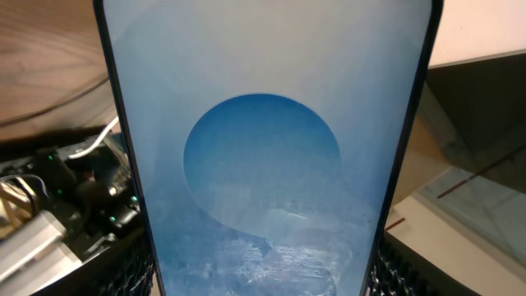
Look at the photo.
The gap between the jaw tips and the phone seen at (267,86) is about 6cm.
